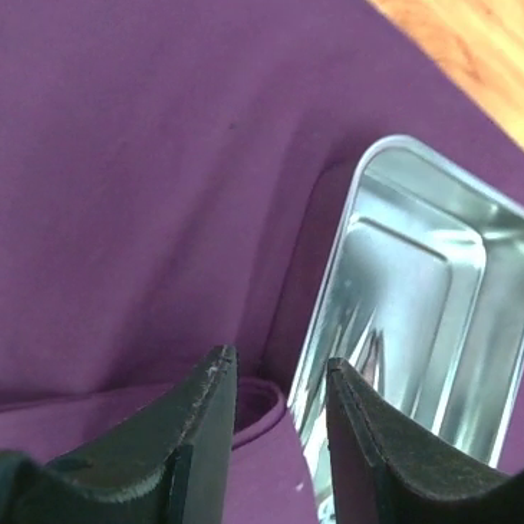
To reach the purple cloth located at (76,142), the hand has to go left.
Laterally, the tray located at (431,296) lies away from the gripper tips by 3.6 inches right.
Along the gripper's pointing direction, the tray located at (431,296) lies ahead of the fingertips by 5.8 inches.
